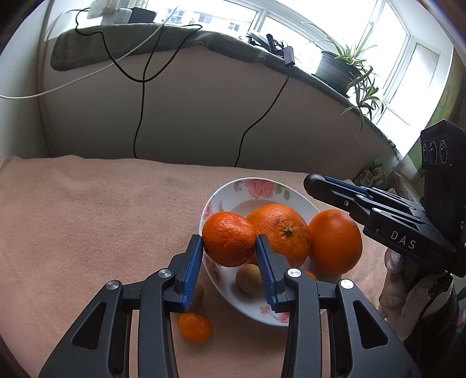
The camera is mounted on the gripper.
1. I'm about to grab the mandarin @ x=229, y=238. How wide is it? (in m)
~0.04 m
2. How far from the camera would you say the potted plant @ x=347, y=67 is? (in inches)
~12 in
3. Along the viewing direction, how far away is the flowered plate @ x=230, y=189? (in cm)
~20 cm
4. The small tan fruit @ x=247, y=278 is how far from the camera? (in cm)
~13 cm
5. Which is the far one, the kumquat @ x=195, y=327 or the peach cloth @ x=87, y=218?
The peach cloth
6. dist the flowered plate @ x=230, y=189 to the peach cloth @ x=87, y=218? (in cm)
~17 cm
